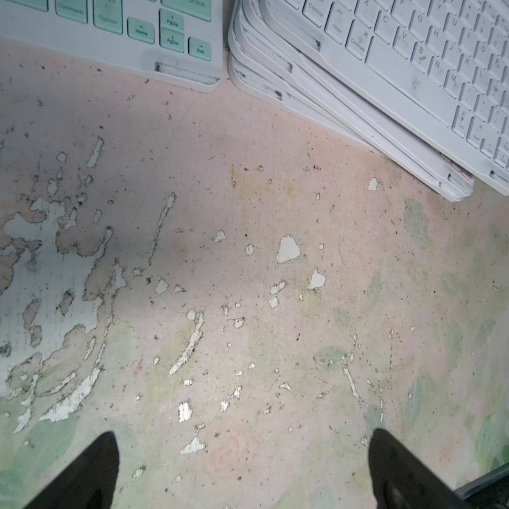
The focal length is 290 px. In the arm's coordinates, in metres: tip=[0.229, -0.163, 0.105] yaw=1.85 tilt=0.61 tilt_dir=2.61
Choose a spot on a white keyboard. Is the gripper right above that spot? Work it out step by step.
White keyboard: at (448, 62)
Where the gripper would land: (179, 342)
Error right in the image ≈ 0.192 m
Error up in the image ≈ 0.182 m
Image right, in the arm's axes = (cos(yaw), sin(yaw)) = (cos(1.85), sin(1.85)) = (-0.276, 0.961)
Image up, in the arm's axes = (-sin(yaw), cos(yaw)) = (-0.961, -0.276)
Move = error right * image right + error up * image up = 0.192 * (-0.276, 0.961) + 0.182 * (-0.961, -0.276) = (-0.228, 0.134) m
Goal = tip + move = (0.229, -0.163) + (-0.228, 0.134) = (0.001, -0.029) m
Distance to move = sqrt((-0.228)^2 + 0.134^2) = 0.264 m
Lined up (within 0.02 m)? 0.264 >= 0.02, so no
